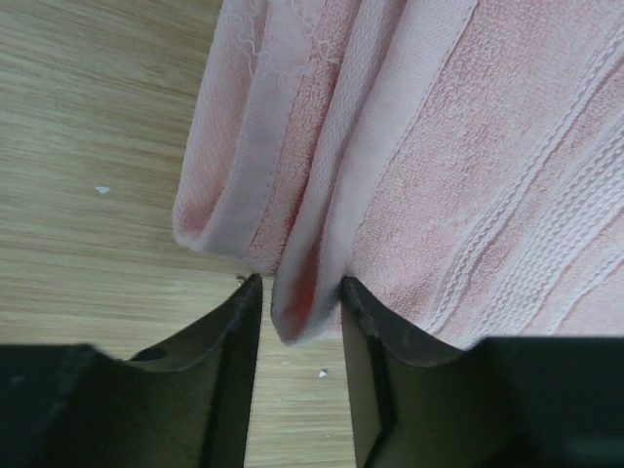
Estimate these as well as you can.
The spot at pixel (283,387) lies at roughly 20.1 cm from the camera.
Of the spot at pixel (55,188) and the spot at pixel (239,448), the camera is closer to the spot at pixel (239,448).
The camera depth at the spot at pixel (205,392) is 6.3 cm.
